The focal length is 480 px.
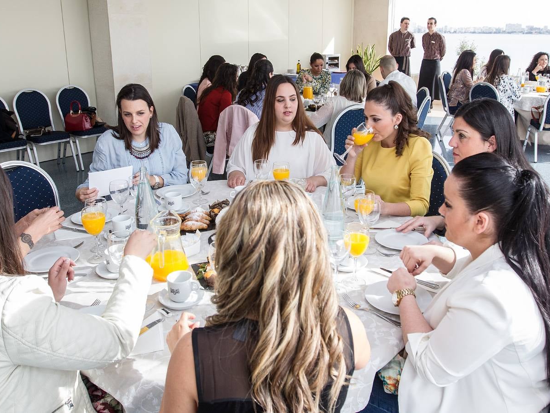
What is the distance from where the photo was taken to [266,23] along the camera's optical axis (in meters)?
8.59

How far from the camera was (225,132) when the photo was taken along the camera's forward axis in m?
4.38

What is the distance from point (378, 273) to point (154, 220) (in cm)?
78

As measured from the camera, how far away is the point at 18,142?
4.99m

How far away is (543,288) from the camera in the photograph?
48.4 inches

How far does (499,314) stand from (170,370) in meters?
0.77

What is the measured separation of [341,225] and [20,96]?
4870 mm

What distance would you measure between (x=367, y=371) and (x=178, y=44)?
660cm

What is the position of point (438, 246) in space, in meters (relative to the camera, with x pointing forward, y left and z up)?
(1.73, -0.59, -0.14)

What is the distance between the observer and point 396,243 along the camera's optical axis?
187 centimetres

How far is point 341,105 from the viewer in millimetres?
5026

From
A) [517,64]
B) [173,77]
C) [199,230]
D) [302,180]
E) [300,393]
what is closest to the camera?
[300,393]

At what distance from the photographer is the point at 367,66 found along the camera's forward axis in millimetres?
10167

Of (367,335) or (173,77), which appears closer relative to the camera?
(367,335)

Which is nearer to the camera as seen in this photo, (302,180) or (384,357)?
(384,357)

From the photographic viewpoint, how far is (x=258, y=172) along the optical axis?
7.80 ft

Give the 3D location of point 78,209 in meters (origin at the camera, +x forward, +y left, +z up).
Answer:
(4.43, 1.83, -0.03)

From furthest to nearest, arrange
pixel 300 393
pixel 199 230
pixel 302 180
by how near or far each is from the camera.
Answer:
pixel 302 180
pixel 199 230
pixel 300 393

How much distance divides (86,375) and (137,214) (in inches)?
31.6

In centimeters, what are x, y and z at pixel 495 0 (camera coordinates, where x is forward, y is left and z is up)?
(1098, -504, 469)

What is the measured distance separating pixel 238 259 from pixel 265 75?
4216mm

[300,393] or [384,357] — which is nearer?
[300,393]

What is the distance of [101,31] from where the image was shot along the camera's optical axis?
583cm
